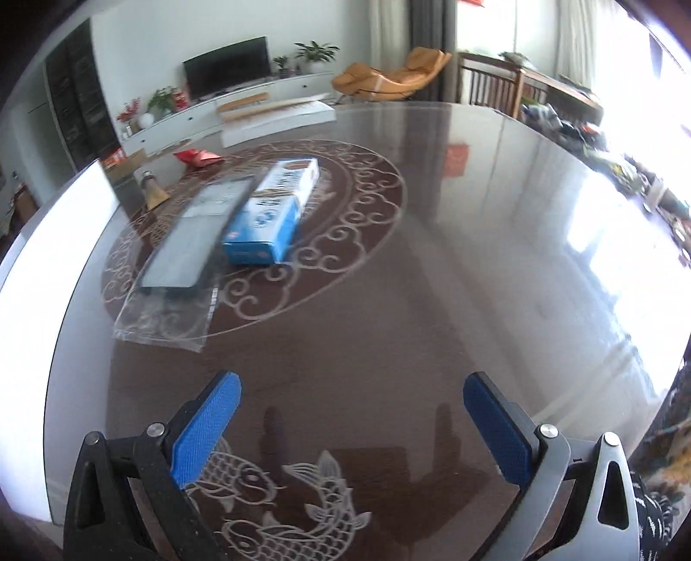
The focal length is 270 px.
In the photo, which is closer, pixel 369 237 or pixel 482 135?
pixel 369 237

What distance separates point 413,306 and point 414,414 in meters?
0.067

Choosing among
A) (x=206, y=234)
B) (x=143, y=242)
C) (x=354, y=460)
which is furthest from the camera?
(x=143, y=242)

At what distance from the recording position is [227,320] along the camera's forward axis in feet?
0.538

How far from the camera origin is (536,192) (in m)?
0.250

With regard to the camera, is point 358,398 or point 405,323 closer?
point 358,398

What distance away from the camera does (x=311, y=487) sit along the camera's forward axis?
104 millimetres

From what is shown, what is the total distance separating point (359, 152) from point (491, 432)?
329mm

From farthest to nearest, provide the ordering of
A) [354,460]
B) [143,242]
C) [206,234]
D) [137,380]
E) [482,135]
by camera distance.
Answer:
1. [482,135]
2. [143,242]
3. [206,234]
4. [137,380]
5. [354,460]

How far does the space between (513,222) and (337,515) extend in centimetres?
26.5

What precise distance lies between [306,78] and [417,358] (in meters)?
2.911

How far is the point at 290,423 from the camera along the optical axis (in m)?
0.124

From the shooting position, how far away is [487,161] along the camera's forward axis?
0.296m

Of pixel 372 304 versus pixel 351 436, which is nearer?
pixel 351 436

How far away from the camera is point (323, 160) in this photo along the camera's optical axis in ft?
0.969

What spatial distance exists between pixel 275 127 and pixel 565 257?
466 mm

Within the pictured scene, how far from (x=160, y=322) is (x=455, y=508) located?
0.735ft

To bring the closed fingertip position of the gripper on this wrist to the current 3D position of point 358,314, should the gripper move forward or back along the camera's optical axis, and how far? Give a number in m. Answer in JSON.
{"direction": "forward", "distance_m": 0.033}

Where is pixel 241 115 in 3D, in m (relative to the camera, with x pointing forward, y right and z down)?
(0.401, -0.213, -0.357)

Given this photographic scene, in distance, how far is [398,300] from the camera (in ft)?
0.547

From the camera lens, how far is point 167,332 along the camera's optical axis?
0.524 ft

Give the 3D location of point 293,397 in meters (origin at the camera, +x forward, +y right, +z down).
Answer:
(0.133, -0.030, 0.054)

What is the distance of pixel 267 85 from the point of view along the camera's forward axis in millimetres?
1913

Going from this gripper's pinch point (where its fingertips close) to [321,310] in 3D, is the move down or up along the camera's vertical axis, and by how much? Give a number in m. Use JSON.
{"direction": "up", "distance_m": 0.028}

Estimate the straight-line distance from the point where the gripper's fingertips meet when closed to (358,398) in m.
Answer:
0.017

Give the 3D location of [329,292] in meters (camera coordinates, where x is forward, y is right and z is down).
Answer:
(0.173, -0.013, -0.003)

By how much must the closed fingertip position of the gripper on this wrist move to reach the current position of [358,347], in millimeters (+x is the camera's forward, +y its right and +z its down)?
(20, 4, -8)
